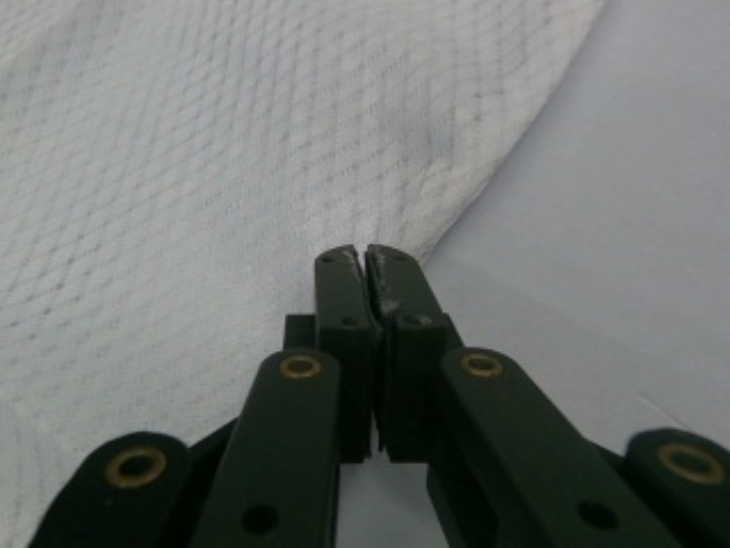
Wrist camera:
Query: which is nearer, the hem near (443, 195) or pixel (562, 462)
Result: Pixel (562, 462)
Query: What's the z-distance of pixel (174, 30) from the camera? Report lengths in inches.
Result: 6.3 inches
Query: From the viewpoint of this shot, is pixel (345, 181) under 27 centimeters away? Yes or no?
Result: Yes
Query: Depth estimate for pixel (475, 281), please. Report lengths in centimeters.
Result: 11.6 centimeters
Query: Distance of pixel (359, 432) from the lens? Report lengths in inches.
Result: 3.1 inches
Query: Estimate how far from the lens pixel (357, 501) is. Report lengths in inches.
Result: 3.9 inches
